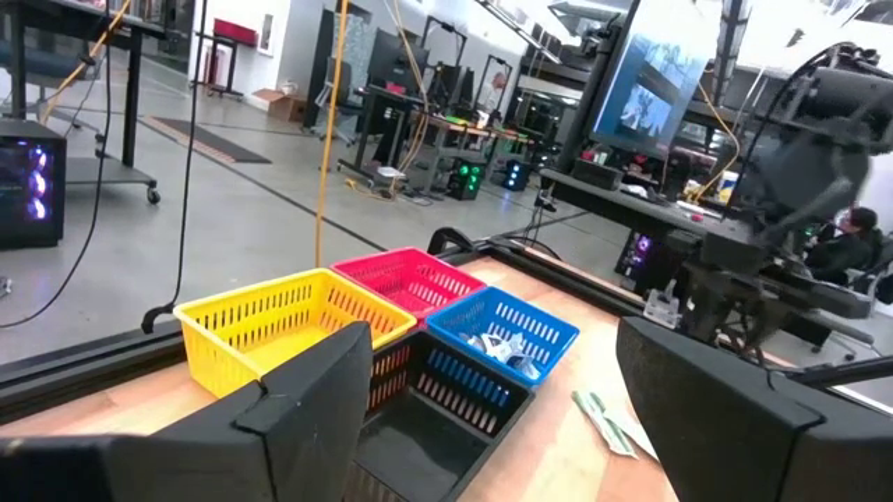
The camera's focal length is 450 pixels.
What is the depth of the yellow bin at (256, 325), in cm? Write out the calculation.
True span ~ 15.3 cm
Opposite edges: (187, 354), (380, 299)
Span in pixels = sqrt((380 - 187)**2 + (354 - 299)**2) = 201 px
Depth = focal length * true span / span in pixels = 450 * 15.3 / 201 = 34.3 cm
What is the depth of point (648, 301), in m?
0.754
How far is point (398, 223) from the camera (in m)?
3.260
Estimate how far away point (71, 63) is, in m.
2.251
